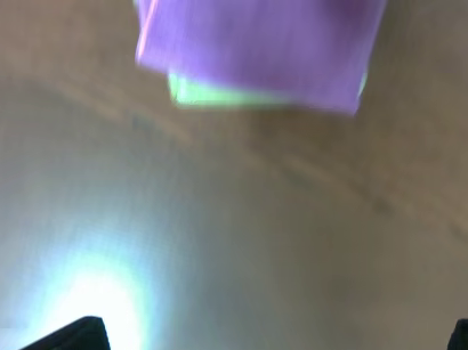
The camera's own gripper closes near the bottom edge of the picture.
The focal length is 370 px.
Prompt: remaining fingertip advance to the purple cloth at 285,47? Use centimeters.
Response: approximately 20.9 centimeters

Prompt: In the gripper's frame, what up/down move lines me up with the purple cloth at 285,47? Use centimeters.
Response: 5.8 centimeters up

